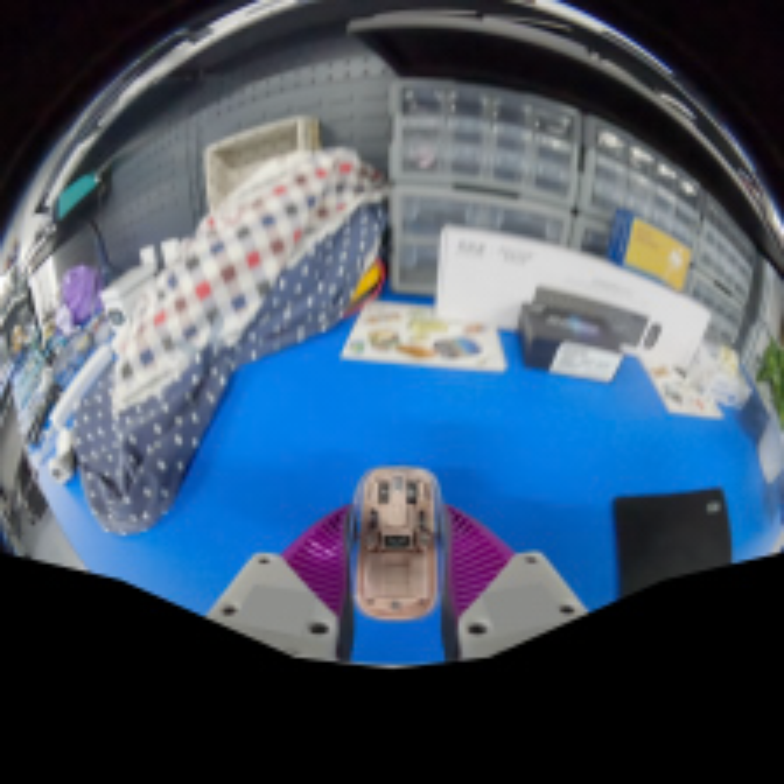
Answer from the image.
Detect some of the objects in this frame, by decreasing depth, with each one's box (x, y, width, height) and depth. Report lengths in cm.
1. sticker sheet: [343, 301, 165, 70], 43.9 cm
2. white box: [438, 228, 272, 143], 39.9 cm
3. white card: [550, 343, 73, 39], 35.1 cm
4. checkered and polka-dot cloth: [74, 150, 311, 386], 35.0 cm
5. black box: [518, 290, 130, 92], 35.0 cm
6. purple object: [448, 508, 66, 108], 10.3 cm
7. purple object: [284, 508, 66, 108], 10.0 cm

